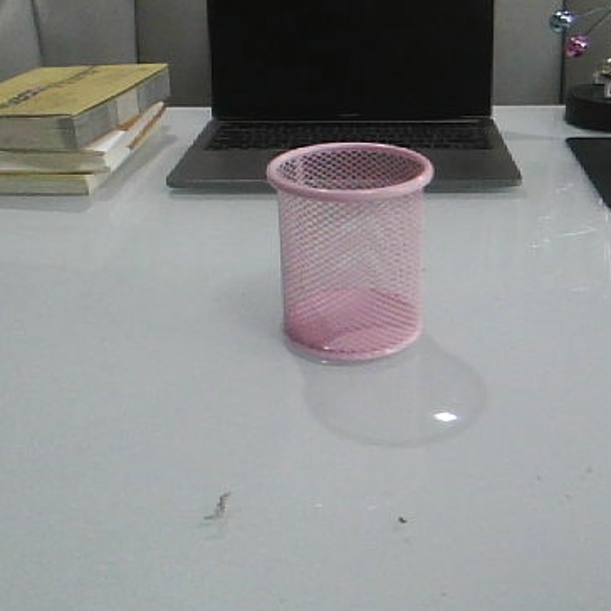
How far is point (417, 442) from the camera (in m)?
0.39
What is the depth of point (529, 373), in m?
0.44
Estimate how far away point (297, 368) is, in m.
0.45
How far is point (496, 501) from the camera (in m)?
0.35
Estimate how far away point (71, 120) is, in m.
0.68
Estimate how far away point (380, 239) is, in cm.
42.3
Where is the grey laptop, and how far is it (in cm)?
(360, 26), 86.4 cm
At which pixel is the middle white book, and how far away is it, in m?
(104, 153), 0.706 m
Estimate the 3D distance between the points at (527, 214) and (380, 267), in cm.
26.0
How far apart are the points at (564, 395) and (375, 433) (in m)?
0.10
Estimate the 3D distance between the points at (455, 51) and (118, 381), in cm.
56.4
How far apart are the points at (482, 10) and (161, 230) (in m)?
0.43
